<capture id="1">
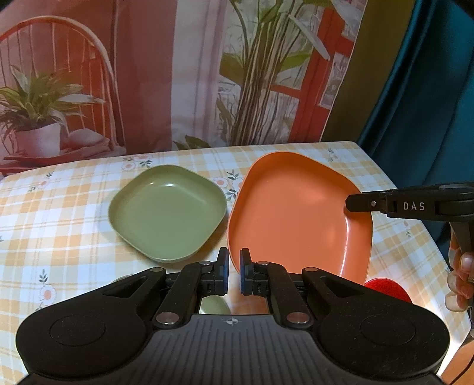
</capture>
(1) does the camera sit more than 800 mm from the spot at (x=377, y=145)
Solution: No.
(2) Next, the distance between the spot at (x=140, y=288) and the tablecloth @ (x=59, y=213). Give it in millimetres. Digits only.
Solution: 320
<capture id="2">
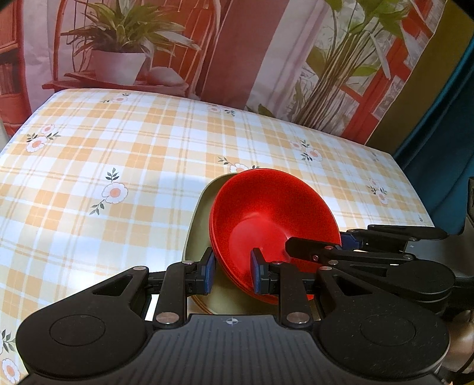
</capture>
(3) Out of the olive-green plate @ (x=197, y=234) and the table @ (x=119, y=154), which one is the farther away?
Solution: table
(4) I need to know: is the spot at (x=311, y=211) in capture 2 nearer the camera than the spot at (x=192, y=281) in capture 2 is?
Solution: No.
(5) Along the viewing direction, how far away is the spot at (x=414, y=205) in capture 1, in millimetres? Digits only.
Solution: 124
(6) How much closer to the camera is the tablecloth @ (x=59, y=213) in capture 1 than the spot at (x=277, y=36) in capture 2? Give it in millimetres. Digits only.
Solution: 99
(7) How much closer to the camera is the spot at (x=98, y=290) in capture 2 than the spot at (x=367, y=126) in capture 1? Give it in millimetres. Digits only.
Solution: 570
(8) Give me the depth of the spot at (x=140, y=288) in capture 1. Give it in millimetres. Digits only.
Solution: 75
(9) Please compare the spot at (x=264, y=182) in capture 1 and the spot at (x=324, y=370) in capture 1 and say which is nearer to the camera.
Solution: spot at (x=324, y=370) in capture 1
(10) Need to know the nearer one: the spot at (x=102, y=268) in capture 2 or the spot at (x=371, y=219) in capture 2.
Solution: spot at (x=102, y=268) in capture 2
